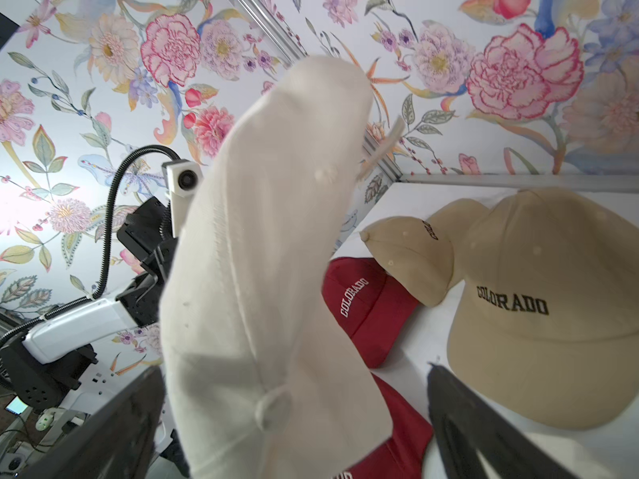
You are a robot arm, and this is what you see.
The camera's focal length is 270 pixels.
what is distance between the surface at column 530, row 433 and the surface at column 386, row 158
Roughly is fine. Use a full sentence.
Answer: Taking depth into account, the surface at column 530, row 433 and the surface at column 386, row 158 are 68 centimetres apart.
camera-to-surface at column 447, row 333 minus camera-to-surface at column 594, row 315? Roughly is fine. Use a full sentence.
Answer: The range offset of the surface at column 447, row 333 beyond the surface at column 594, row 315 is 12 centimetres.
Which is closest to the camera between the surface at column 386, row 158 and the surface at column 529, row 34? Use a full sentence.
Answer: From the camera's viewpoint, the closer of the surface at column 386, row 158 and the surface at column 529, row 34 is the surface at column 529, row 34.
